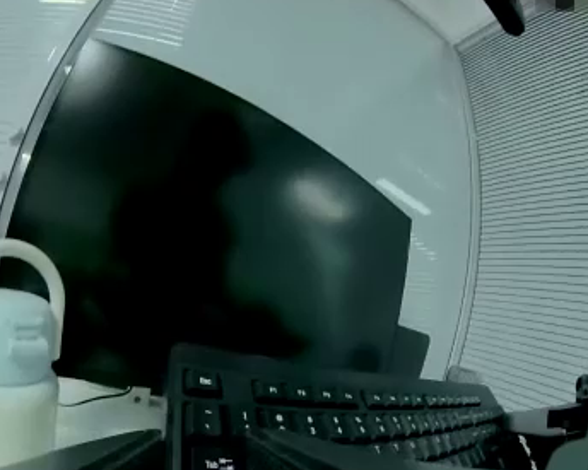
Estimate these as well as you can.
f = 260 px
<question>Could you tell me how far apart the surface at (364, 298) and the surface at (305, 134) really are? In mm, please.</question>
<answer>394</answer>
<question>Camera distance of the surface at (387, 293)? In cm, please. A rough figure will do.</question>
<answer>48</answer>
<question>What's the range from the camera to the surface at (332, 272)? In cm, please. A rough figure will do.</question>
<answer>38</answer>
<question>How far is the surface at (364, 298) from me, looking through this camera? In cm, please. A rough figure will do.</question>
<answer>43</answer>
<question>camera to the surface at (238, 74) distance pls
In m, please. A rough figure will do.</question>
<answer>0.57</answer>
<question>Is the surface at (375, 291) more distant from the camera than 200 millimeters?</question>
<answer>yes</answer>
